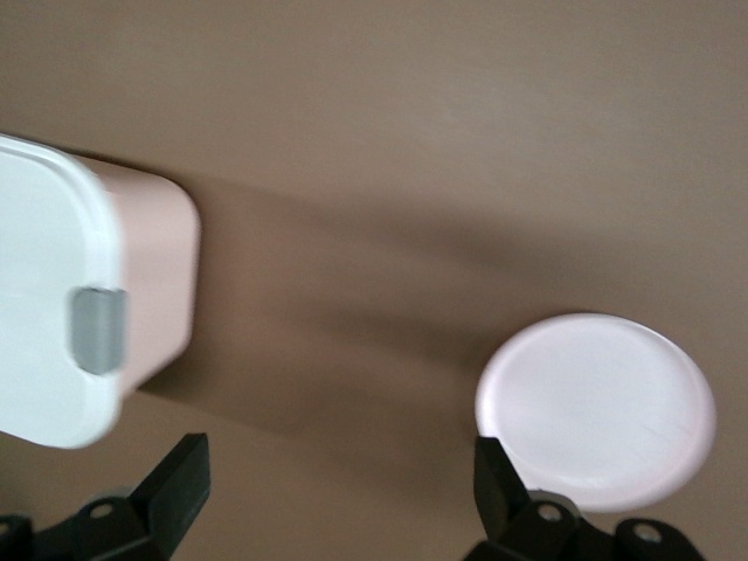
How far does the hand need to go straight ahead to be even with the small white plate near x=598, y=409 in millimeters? 230 millimetres
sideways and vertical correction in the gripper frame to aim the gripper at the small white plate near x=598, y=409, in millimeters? right 212 millimetres and down 82 millimetres
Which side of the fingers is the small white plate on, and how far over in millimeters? right 212 millimetres
